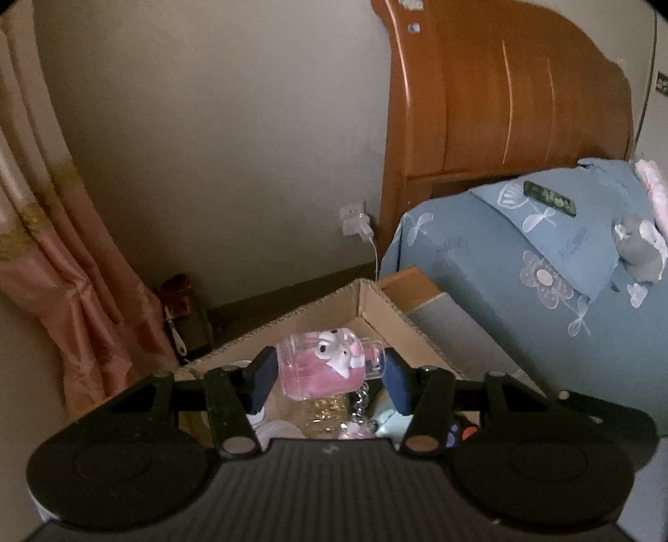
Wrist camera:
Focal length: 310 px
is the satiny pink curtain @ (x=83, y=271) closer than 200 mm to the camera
No.
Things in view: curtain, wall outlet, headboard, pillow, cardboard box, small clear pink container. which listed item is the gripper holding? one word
container
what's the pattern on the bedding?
flowers and leaf-like shapes
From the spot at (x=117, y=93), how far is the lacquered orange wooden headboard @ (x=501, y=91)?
946 mm.
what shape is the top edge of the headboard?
curved, arched
